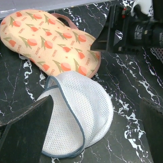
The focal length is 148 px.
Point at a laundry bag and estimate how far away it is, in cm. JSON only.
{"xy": [47, 40], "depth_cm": 41.1}
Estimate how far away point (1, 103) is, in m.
0.365
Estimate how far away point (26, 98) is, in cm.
38.1
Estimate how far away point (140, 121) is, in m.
0.407
